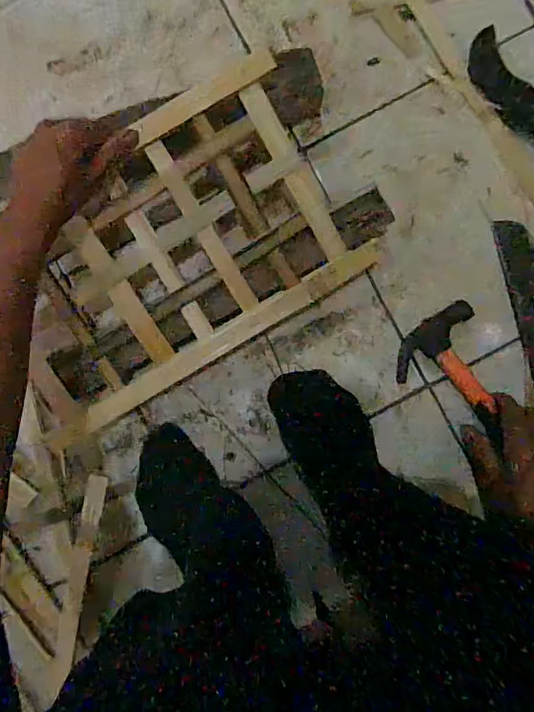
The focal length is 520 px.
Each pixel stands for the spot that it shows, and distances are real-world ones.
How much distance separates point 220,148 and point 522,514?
48.1cm

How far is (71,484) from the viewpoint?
560 millimetres

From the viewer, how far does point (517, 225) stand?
0.594m

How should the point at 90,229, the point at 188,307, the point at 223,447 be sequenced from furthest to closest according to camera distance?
the point at 223,447
the point at 188,307
the point at 90,229

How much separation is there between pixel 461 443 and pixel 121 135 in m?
0.477

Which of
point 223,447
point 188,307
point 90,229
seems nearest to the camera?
point 90,229

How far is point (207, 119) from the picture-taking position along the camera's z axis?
18.48 inches

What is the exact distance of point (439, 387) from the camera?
59.8cm

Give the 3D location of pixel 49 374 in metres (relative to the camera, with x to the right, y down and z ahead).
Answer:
(-0.227, 0.019, 0.519)

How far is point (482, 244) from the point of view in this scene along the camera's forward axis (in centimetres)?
59.4

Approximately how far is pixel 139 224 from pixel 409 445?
378 mm

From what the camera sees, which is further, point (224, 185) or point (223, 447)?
point (223, 447)

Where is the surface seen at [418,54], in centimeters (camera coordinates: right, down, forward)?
(16.5, -33.3, 57.1)

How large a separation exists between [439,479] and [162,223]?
40.6cm

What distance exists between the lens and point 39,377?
1.696 ft

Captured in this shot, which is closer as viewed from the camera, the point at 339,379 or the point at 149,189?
the point at 149,189

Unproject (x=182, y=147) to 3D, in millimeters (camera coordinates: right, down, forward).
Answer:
(-81, -200, 476)

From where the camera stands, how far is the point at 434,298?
0.589 meters

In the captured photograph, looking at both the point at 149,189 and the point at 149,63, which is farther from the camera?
the point at 149,63

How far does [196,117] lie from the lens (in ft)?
1.528

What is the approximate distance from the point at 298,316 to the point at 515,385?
0.244 m

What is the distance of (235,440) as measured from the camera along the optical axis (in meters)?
0.593

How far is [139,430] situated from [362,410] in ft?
0.820
